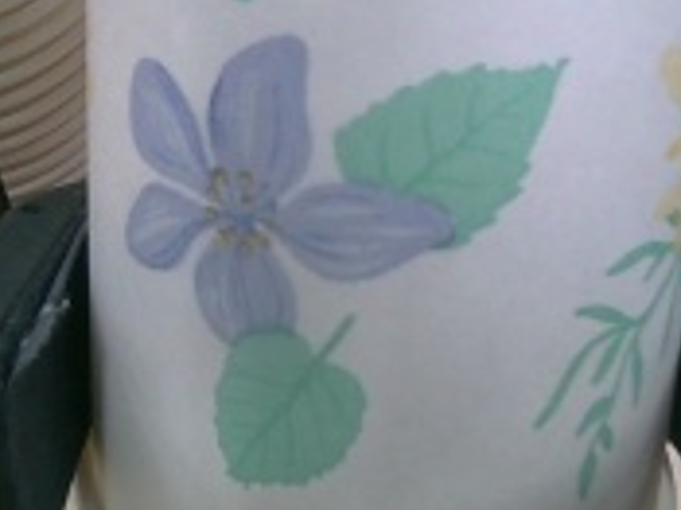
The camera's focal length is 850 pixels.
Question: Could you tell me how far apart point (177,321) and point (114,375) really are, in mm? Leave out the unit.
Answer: 11

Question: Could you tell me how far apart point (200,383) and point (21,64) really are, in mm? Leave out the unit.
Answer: 90

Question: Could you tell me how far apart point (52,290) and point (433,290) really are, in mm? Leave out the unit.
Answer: 35

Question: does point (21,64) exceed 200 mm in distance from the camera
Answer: No

